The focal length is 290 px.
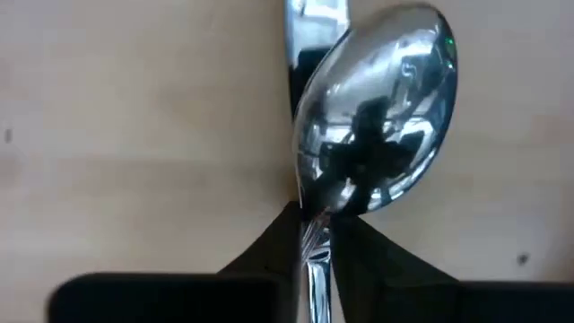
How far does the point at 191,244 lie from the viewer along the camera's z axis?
10.9cm

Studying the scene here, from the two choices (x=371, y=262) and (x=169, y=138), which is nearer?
(x=371, y=262)

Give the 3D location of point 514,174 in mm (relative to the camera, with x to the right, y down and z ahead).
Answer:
(77, 4, 98)

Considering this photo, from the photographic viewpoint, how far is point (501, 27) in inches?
2.90

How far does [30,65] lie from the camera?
0.244 ft

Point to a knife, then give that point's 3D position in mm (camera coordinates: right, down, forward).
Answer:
(308, 26), at (5, -34, 71)

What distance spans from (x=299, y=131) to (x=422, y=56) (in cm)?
3.6

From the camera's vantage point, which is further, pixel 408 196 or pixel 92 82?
pixel 408 196

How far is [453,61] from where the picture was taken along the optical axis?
0.242 ft

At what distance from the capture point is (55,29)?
0.070 meters

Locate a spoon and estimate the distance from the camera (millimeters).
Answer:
[377, 126], 76 millimeters

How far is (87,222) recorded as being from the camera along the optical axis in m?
0.102

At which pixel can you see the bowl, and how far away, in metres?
[386,107], 0.074 metres

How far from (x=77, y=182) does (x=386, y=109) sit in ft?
0.319

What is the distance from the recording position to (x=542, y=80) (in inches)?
3.20

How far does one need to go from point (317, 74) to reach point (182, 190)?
58mm

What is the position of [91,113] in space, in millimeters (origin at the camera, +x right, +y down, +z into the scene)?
(-56, -14, 82)

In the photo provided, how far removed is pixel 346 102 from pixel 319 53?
0.014 m

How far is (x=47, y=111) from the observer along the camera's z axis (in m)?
0.081
